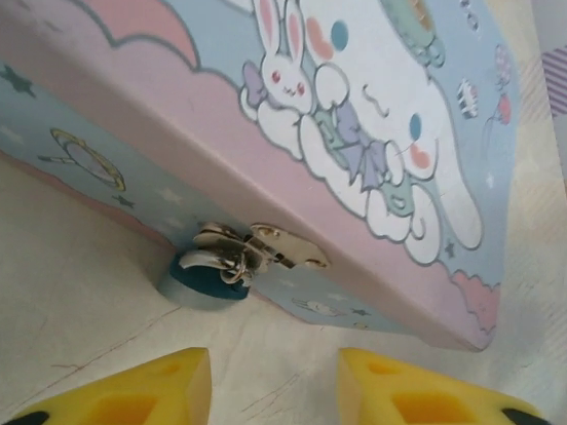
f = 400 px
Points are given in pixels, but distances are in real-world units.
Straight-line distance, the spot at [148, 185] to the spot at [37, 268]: 0.05 meters.
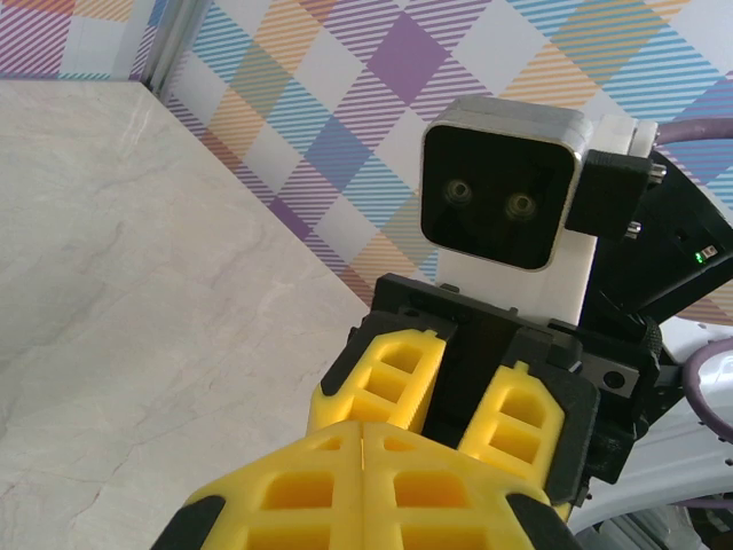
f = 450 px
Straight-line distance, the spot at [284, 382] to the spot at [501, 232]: 0.42 meters.
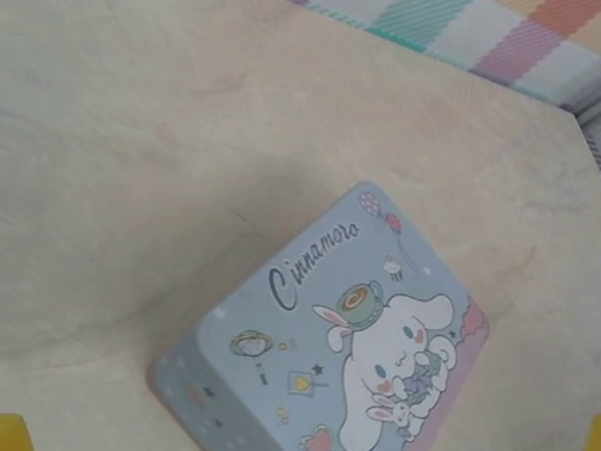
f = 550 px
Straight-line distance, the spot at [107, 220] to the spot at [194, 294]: 0.07 meters.
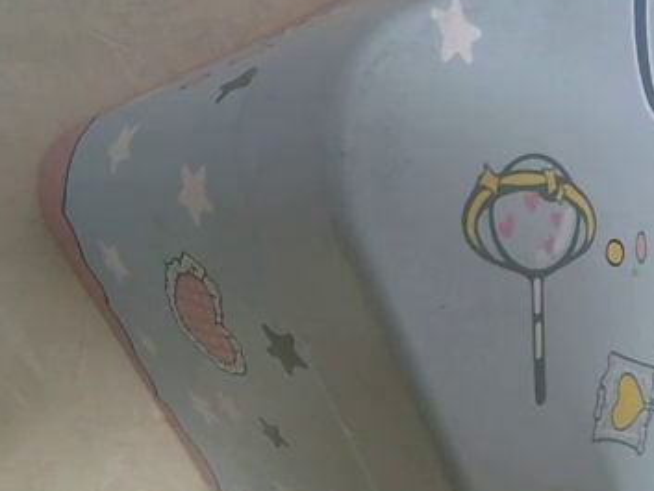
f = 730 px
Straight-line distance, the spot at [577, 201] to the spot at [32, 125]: 0.08 meters.
